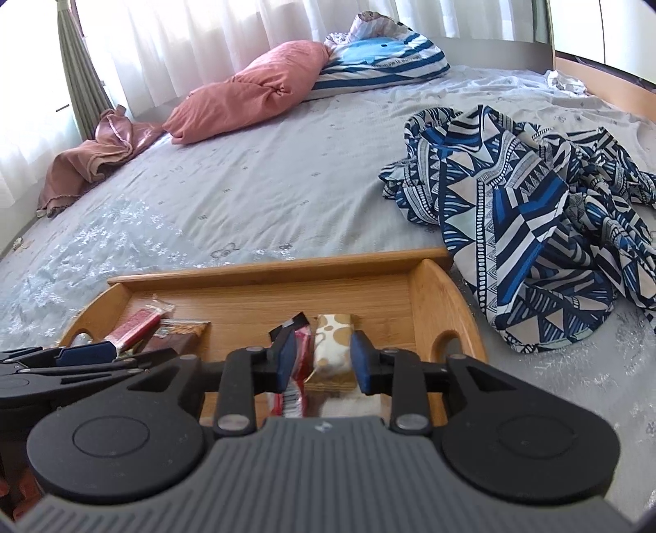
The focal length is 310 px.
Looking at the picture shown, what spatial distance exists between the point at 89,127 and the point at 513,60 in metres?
2.112

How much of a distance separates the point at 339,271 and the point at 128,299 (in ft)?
0.794

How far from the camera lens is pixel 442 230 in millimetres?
237

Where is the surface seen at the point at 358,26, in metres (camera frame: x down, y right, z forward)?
(-0.805, 0.113, 0.817)

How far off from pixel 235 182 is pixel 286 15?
1.085 meters

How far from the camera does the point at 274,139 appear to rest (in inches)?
25.04

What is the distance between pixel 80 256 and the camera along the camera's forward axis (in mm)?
417

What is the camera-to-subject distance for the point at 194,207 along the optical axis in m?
0.449

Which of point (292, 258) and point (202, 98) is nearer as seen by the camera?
point (292, 258)

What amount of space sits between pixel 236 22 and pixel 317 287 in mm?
1395

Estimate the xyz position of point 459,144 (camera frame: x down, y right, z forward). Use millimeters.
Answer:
(-134, 154, 307)

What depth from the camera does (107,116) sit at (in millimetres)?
1098

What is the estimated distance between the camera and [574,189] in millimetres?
230

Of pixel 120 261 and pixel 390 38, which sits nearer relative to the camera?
pixel 120 261

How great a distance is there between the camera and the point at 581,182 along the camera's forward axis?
0.743 feet

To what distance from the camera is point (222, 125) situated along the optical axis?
77.3 cm

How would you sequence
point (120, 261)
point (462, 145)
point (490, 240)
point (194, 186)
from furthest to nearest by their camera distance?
point (194, 186), point (120, 261), point (462, 145), point (490, 240)

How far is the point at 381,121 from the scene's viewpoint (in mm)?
591

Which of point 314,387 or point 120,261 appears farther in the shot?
point 120,261

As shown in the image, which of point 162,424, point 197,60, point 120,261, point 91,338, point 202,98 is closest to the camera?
point 162,424

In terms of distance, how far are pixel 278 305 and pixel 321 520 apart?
0.719 feet

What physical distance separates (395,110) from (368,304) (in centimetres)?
57.2

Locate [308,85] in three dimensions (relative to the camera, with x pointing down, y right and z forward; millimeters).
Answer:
(-522, -48, 799)
